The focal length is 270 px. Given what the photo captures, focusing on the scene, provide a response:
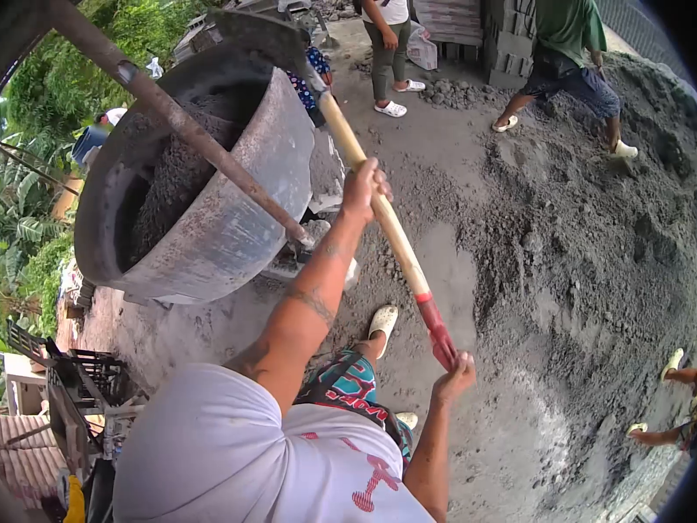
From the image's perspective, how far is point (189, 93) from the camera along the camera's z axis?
4.384ft

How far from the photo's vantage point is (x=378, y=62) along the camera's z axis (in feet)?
4.71

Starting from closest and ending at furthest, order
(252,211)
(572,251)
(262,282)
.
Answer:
(252,211) < (572,251) < (262,282)

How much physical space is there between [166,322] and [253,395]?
219.6cm

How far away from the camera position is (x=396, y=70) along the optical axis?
1811 millimetres

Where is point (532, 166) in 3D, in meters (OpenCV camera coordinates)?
(1.305, -0.668, 1.484)

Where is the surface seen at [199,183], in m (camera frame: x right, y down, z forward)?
(-0.489, -0.265, 0.774)

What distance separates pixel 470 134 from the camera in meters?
1.76

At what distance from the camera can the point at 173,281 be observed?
78.5 centimetres

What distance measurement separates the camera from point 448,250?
5.033ft

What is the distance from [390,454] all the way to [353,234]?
0.38 meters

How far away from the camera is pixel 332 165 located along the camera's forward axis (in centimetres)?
113.7

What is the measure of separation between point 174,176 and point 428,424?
1036 millimetres

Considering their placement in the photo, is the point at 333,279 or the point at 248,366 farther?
the point at 333,279

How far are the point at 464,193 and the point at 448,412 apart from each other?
4.883 feet

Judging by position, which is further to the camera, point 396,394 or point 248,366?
point 396,394

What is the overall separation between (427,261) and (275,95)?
120.6cm

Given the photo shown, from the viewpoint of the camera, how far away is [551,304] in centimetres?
126.5

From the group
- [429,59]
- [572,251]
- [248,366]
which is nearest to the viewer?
[248,366]

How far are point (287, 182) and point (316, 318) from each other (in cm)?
69.6

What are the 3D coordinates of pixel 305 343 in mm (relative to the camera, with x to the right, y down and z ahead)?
(-62, 119, 379)

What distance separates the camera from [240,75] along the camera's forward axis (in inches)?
49.51

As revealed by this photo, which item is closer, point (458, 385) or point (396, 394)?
point (458, 385)
